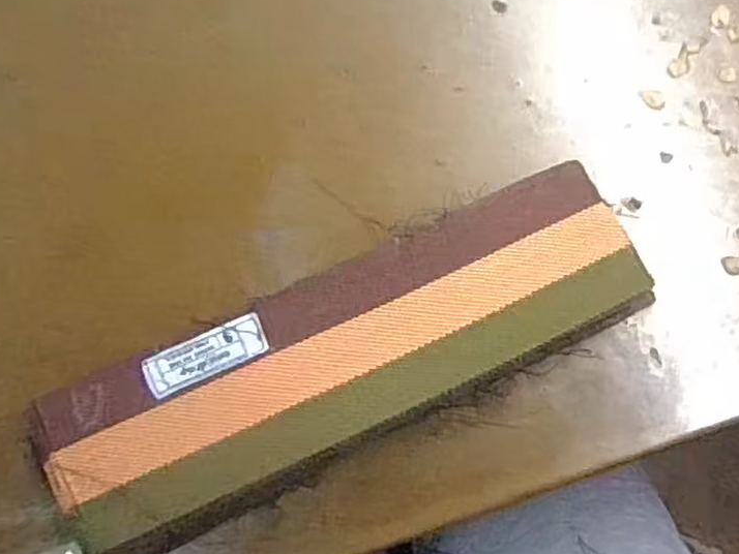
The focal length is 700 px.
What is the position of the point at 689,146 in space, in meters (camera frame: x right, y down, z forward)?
(0.185, -0.075, 0.385)

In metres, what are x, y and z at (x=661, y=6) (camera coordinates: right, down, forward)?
(0.174, -0.158, 0.407)

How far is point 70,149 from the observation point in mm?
442

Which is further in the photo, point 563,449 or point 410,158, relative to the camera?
point 410,158

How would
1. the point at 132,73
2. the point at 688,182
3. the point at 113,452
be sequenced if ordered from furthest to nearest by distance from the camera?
the point at 132,73 > the point at 688,182 > the point at 113,452

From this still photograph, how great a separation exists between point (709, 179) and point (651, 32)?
9.4 cm

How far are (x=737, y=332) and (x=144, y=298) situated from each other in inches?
12.88

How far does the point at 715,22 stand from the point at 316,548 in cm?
37.6

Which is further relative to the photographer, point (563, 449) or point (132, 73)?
point (132, 73)

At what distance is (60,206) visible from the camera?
1.411 feet

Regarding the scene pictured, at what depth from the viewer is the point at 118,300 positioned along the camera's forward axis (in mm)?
412

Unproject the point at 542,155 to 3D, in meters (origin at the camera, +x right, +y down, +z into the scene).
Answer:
(0.101, -0.068, 0.396)

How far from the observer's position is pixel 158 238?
419 millimetres

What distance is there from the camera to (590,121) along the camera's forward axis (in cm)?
39.6

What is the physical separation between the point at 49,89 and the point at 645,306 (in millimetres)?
357

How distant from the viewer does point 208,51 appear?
44.5 cm

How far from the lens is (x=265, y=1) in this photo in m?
0.446

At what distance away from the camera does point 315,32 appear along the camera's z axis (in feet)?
1.430

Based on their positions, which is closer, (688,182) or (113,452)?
(113,452)

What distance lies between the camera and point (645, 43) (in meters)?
0.404

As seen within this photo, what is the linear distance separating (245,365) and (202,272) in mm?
85

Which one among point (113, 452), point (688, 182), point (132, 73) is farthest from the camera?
point (132, 73)

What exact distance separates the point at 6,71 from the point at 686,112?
38.7cm
